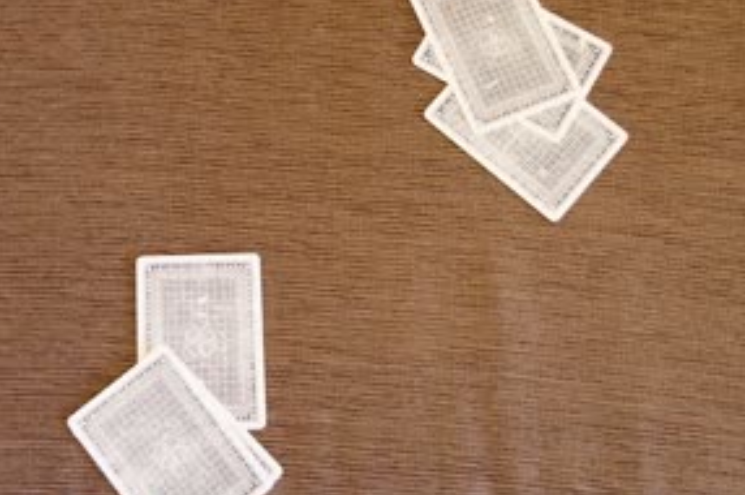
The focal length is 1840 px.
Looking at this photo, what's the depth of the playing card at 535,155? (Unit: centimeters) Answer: about 98.5 cm
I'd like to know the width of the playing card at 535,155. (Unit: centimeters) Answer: about 6.0 cm
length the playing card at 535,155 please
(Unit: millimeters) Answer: about 97 mm
